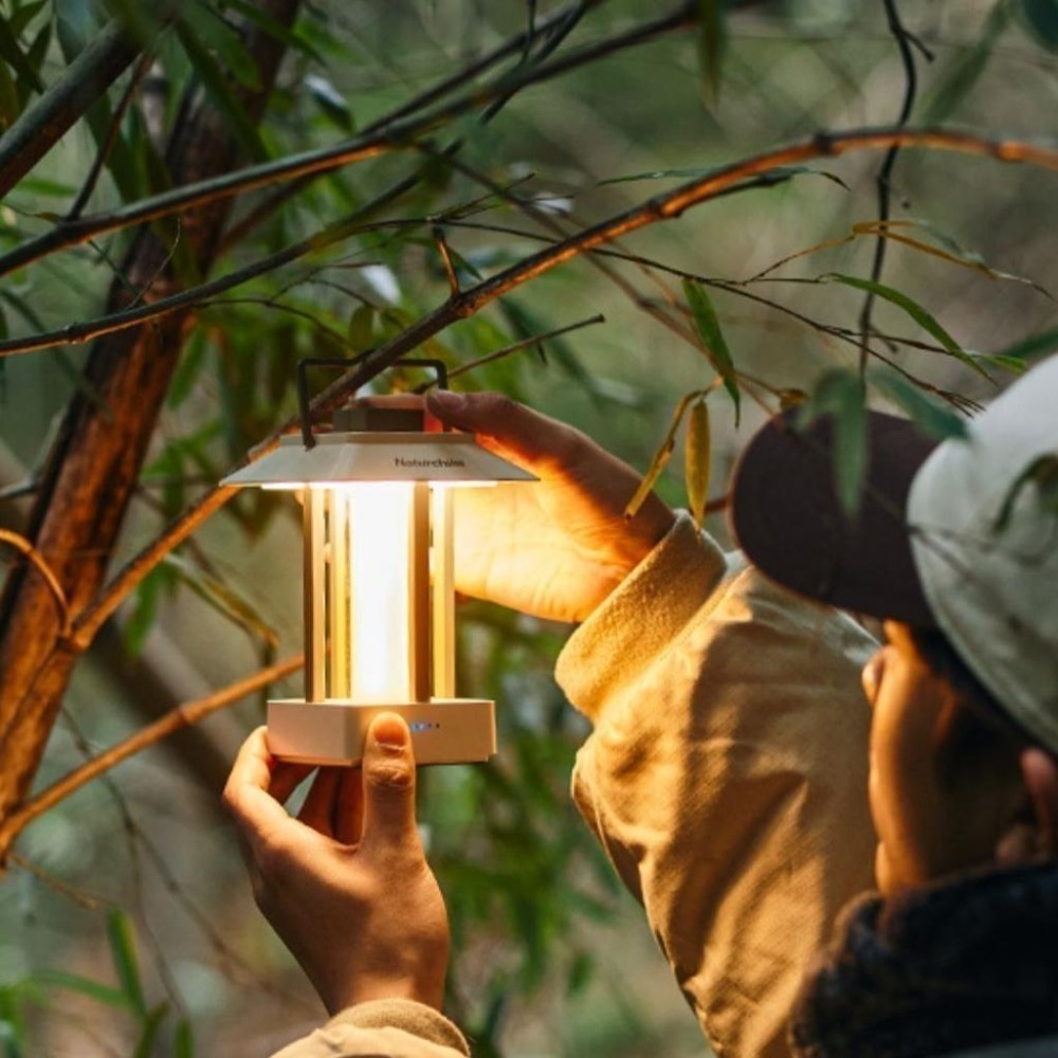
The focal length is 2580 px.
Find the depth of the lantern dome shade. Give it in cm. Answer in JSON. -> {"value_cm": 103.5}
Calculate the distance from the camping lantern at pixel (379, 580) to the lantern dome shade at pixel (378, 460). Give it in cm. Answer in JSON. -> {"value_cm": 9.0}
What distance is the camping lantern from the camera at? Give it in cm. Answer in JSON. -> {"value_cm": 111.0}
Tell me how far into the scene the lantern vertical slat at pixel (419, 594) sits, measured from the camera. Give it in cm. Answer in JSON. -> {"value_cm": 110.6}
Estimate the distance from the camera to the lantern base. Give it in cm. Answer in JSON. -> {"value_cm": 106.9}
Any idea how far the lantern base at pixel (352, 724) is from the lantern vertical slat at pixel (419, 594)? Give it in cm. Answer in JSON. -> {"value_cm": 7.0}
